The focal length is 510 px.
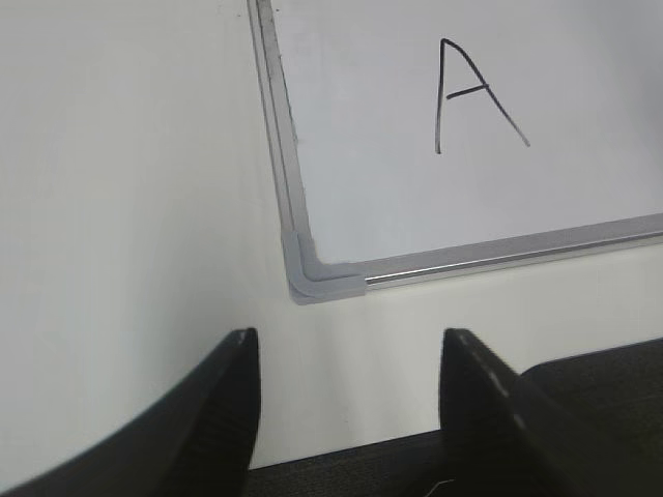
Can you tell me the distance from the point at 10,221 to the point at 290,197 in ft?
0.617

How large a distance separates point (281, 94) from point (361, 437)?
24.3 centimetres

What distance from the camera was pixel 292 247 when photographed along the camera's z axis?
332 millimetres

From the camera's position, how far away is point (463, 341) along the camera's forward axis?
0.354ft

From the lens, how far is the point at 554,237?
332 mm

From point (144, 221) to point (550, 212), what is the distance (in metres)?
0.271

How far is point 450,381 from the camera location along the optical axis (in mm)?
109

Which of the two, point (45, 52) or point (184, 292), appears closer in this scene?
point (184, 292)

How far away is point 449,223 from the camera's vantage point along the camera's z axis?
0.337m

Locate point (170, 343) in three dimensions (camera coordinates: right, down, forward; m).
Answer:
(-0.098, 0.068, 0.313)

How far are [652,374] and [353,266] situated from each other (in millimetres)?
186

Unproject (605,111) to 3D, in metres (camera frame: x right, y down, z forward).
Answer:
(0.196, -0.086, 0.369)

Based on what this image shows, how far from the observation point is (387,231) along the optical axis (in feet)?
1.101

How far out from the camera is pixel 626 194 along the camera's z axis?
34.4 cm

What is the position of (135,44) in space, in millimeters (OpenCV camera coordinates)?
(-154, -147, 403)

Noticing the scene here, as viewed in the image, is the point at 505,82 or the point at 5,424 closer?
the point at 5,424

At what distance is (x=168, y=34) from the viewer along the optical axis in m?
0.407

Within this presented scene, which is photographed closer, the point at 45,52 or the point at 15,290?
the point at 15,290

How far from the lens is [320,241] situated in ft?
1.095

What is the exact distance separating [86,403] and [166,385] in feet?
0.151
